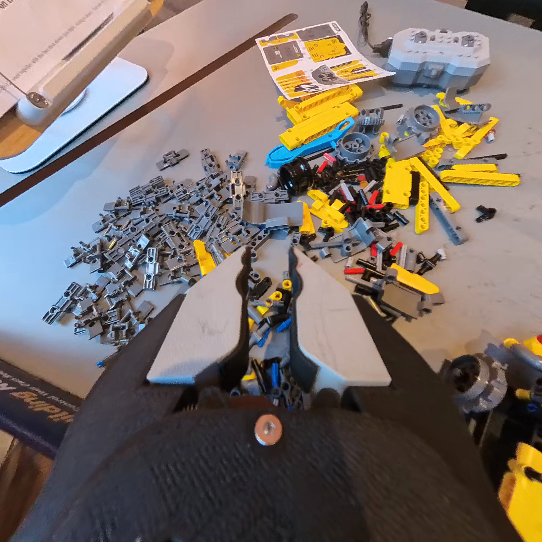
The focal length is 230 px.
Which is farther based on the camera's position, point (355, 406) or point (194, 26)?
point (194, 26)

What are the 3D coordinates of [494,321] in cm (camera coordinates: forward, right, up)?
(17.7, 17.5, -4.0)

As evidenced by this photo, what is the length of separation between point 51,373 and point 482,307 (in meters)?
0.351

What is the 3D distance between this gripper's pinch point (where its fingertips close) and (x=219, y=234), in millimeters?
78

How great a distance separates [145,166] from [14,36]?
126mm

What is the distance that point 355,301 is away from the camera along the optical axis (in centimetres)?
9.0

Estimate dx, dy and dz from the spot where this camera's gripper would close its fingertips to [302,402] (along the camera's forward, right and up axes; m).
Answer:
(0.009, 0.022, -0.108)

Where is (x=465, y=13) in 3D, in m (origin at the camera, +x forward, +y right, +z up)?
(0.335, 0.286, 0.380)

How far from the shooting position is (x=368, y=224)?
0.186 m

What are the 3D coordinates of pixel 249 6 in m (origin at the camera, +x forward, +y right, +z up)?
(0.384, -0.036, 0.446)

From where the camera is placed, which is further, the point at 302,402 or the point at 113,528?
the point at 302,402

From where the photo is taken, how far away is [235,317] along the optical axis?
0.273ft

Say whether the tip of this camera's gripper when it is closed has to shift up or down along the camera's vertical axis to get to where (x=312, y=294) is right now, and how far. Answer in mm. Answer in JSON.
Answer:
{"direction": "down", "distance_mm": 25}

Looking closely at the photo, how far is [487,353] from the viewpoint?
0.169 metres

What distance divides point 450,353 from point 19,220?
428 mm

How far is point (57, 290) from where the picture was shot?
8.31 inches

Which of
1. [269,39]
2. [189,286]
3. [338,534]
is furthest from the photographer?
[269,39]

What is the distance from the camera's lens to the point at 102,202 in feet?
0.809

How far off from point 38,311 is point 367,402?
0.275 metres

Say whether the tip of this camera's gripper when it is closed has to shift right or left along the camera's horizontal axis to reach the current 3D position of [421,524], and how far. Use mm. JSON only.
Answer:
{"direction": "right", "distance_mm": 25}

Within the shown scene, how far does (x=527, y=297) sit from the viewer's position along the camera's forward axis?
183 mm

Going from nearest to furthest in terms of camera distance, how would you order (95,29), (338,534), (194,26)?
(338,534) < (95,29) < (194,26)

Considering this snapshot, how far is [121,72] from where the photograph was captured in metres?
0.330

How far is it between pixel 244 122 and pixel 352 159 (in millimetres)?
142

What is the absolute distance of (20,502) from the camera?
0.142 metres

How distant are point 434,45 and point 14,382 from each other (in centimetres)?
49.4

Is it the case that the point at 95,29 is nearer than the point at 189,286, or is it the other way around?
the point at 189,286
